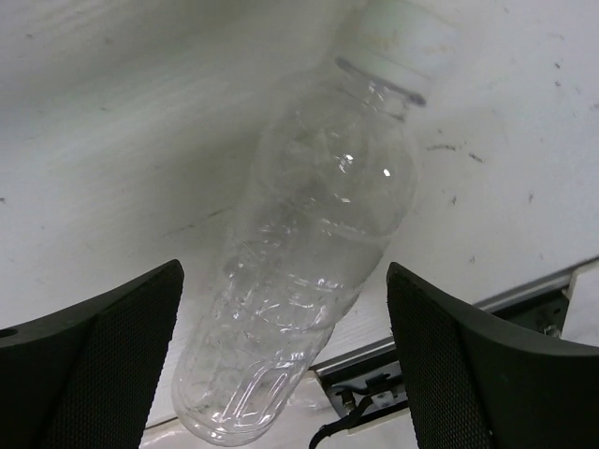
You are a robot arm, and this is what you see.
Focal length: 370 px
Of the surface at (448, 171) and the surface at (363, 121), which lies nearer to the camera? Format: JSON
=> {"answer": "surface at (363, 121)"}
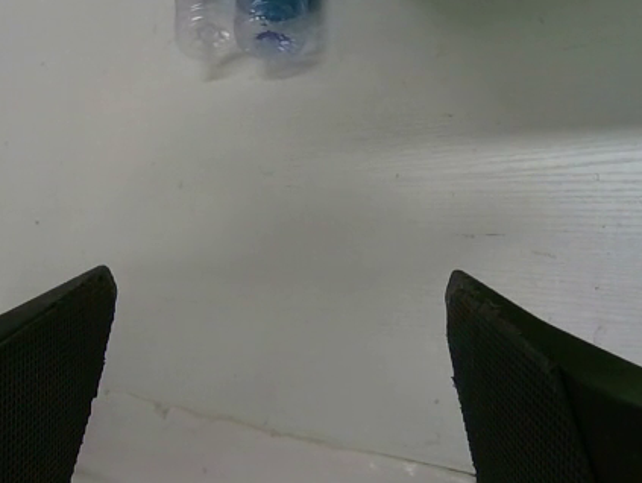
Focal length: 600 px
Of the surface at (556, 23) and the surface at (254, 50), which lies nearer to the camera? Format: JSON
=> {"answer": "surface at (556, 23)"}
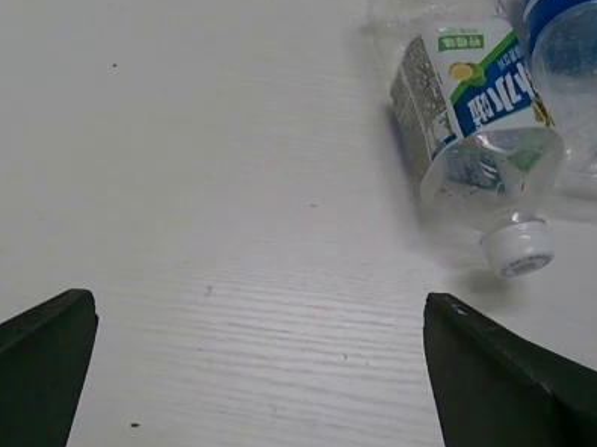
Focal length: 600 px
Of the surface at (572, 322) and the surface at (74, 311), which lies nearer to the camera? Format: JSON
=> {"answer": "surface at (74, 311)"}
